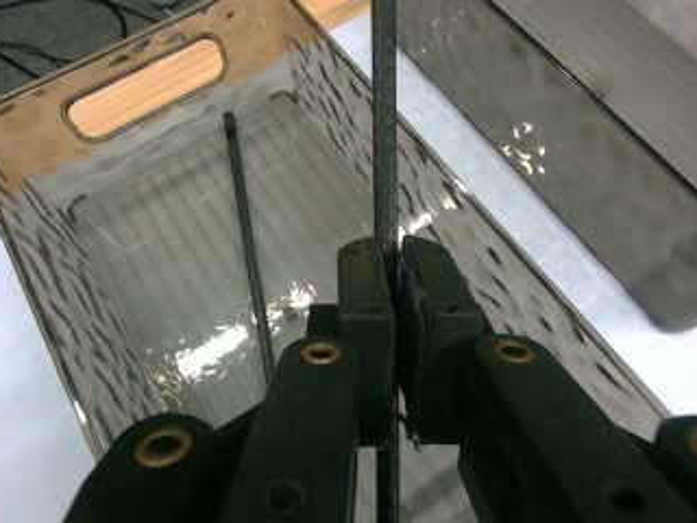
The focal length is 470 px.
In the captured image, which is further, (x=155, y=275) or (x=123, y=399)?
(x=155, y=275)

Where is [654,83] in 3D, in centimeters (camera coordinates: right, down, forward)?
(18.7, -10.8, 28.9)

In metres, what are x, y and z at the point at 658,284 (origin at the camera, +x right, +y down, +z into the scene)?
(0.142, 0.010, 0.215)

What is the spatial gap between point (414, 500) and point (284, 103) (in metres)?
0.227

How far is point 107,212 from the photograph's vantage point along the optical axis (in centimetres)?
26.3

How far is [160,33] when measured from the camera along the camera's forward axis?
217mm

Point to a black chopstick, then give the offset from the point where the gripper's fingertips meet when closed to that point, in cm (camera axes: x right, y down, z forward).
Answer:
(384,131), offset (-0.1, -3.5, -1.5)

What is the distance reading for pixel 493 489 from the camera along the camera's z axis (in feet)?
0.218

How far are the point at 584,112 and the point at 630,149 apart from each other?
0.025m

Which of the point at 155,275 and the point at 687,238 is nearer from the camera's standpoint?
the point at 687,238

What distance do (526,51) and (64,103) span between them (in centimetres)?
21.2

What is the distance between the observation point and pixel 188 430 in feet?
0.194

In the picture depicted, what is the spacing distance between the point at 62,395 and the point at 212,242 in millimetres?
103

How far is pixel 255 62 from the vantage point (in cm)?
26.5

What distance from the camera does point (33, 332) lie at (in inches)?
9.41

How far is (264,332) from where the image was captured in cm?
23.2

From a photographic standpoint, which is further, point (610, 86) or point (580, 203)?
point (610, 86)

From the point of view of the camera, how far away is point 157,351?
0.232m
